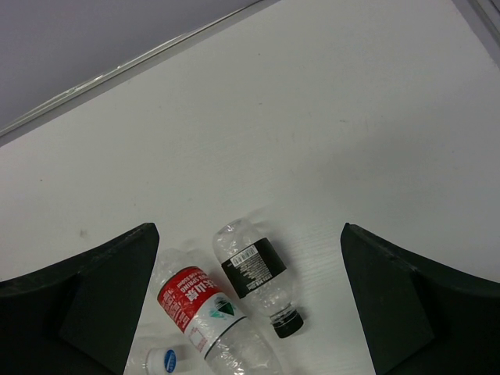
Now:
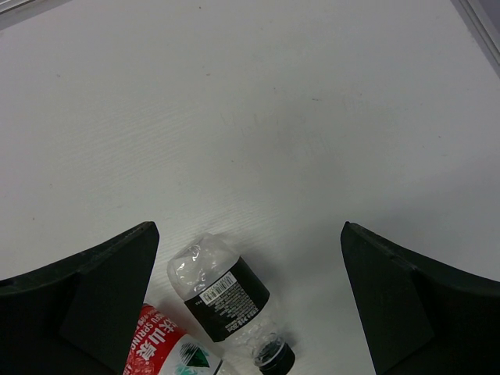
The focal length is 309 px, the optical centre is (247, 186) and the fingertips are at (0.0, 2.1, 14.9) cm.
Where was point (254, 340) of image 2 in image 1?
[268, 300]
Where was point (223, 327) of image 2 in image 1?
[245, 286]
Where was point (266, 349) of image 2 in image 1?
[280, 313]
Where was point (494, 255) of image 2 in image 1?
out of view
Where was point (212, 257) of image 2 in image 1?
[243, 233]
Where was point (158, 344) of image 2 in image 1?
[200, 293]
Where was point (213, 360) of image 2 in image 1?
[238, 313]
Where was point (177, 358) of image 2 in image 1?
[212, 304]
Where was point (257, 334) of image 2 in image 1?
[272, 298]
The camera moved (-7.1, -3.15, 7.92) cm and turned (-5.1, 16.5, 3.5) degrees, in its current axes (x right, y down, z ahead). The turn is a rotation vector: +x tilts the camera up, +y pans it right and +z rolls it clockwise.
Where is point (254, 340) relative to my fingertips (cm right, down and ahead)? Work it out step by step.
Match in image 1: (268, 300)
Lens distortion: small
With the camera's turn undone = (268, 300) rotated by (5.1, -16.5, -3.5) degrees = (185, 273)
Shift in x = 185 − 254 = -69 px
Pixels from centre = 185 − 247 = -62 px
Depth = (focal length × move right − pixels from centre × move ahead) ÷ shift = (309 × (-7.1) − (-62) × 7.92) ÷ (-69) = (-2193.9 − (-491.04)) ÷ (-69) = -1702.86 ÷ (-69) = 24.7 cm
Right of the camera = (x − centre x) × depth ÷ focal length = (254 − 247) × 24.7 ÷ 309 = 0.6 cm
Down from the camera = (y − centre y) × depth ÷ focal length = (340 − 186) × 24.7 ÷ 309 = 12.3 cm
From the fingertips = (right, down, depth) − fingertips = (0.6, 12.3, 24.7) − (0.0, 2.1, 14.9) = (0.6, 10.2, 9.8) cm
Would the fingertips close on that exact spot? no
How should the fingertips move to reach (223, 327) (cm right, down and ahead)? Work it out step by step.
Match in image 1: (245, 286)
Lens distortion: small
With the camera's turn undone = (245, 286) rotated by (5.1, -16.5, -3.5) degrees = (160, 262)
Shift in y = 262 − 327 = -65 px
Pixels from centre = 262 − 186 = 76 px
Depth = (focal length × move down − pixels from centre × move ahead) ÷ shift = (309 × (-3.15) − 76 × 7.92) ÷ (-65) = (-973.35 − 601.92) ÷ (-65) = -1575.27 ÷ (-65) = 24.2 cm
Right of the camera = (x − centre x) × depth ÷ focal length = (223 − 247) × 24.2 ÷ 309 = -1.9 cm
Down from the camera = (y − centre y) × depth ÷ focal length = (327 − 186) × 24.2 ÷ 309 = 11.0 cm
From the fingertips = (right, down, depth) − fingertips = (-1.9, 11.0, 24.2) − (0.0, 2.1, 14.9) = (-1.9, 8.9, 9.3) cm
Would the fingertips close on that exact spot? no
